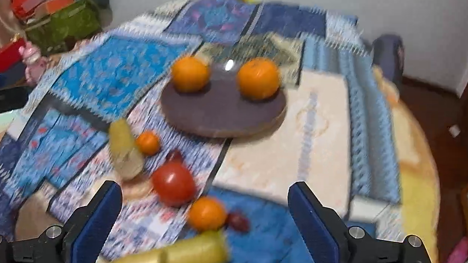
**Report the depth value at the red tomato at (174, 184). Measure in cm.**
Roughly 22.2 centimetres from the viewpoint.

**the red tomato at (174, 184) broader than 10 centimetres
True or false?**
False

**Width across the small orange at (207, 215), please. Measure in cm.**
3.6 centimetres or so.

